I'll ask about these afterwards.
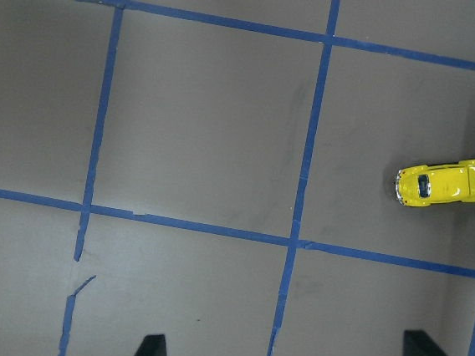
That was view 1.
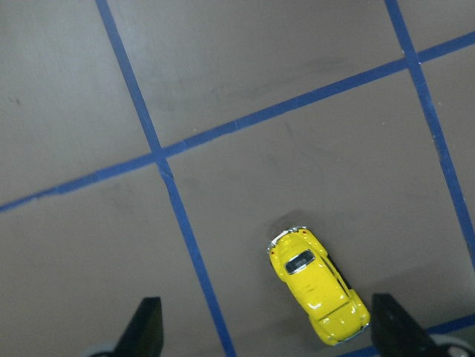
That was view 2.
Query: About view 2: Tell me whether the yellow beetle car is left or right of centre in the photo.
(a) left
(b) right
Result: (b)
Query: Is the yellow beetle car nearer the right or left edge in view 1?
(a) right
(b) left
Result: (a)
